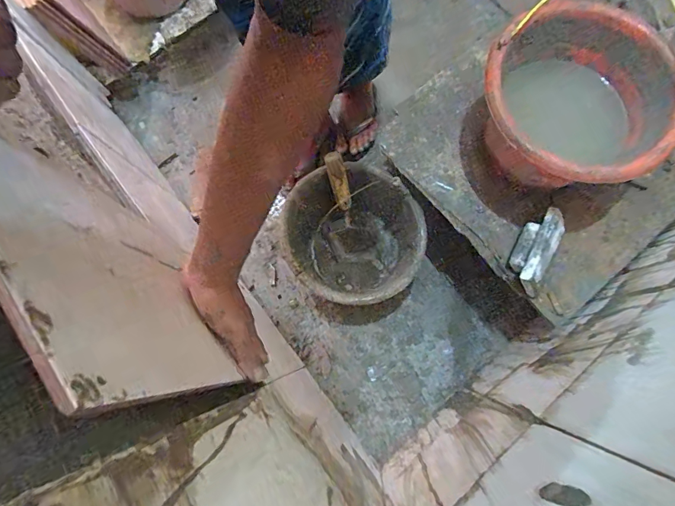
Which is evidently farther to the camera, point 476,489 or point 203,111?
point 203,111

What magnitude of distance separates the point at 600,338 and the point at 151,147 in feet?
3.544

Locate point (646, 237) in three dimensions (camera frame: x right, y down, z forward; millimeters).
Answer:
(561, -30, 711)

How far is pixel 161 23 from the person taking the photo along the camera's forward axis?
1.056m

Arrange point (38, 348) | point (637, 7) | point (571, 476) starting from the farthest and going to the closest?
point (637, 7)
point (571, 476)
point (38, 348)

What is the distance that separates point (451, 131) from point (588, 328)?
1.369 feet

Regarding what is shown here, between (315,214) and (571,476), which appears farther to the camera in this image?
(315,214)

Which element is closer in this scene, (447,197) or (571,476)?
(571,476)

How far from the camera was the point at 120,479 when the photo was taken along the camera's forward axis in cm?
20.8

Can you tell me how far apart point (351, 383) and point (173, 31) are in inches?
39.60

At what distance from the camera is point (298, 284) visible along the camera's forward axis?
95.9cm

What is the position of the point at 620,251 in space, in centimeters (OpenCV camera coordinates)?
(52.1, -0.5, 72.4)

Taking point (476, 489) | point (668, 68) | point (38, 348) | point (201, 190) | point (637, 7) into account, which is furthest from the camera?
point (201, 190)

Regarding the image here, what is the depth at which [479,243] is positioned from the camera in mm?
713

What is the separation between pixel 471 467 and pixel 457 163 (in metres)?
0.498

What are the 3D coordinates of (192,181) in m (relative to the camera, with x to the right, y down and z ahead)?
(-0.369, -0.187, 1.039)

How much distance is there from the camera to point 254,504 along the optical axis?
0.306 metres

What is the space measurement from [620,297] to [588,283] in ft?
0.337

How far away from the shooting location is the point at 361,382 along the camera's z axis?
906 mm

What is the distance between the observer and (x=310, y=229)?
0.883 meters

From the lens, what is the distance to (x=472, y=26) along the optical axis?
3.657ft

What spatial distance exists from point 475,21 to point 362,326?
91.8 centimetres

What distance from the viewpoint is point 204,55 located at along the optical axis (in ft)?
3.487
